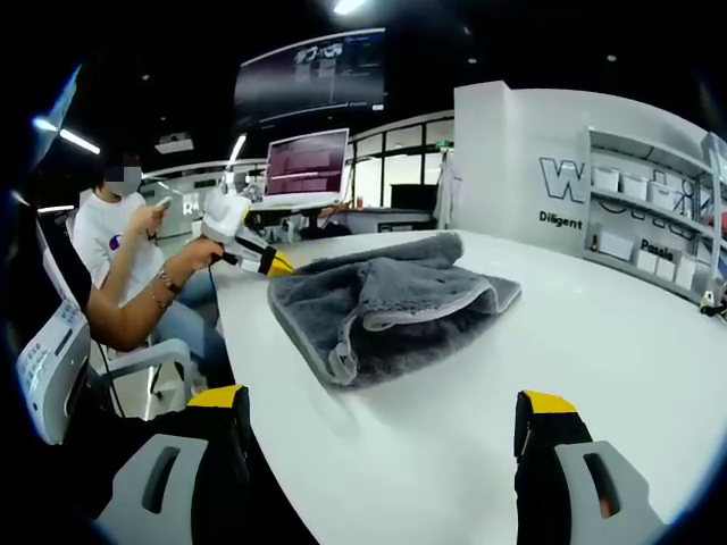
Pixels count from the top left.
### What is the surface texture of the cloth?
Soft and fluffy

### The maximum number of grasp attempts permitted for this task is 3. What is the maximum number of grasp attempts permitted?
The maximum is 3 grasp attempts.

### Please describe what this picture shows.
A wide-angle view shows a grey cloth partly folded on a white table, with a hand-held, yellow-tipped gripper touching it from the left, a seated person looking at a phone, and screens and shelving in the background.

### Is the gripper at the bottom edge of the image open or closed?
The gripper is open.

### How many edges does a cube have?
A cube has twelve edges.

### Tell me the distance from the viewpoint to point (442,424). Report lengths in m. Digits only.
0.135

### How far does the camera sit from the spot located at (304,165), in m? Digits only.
0.722

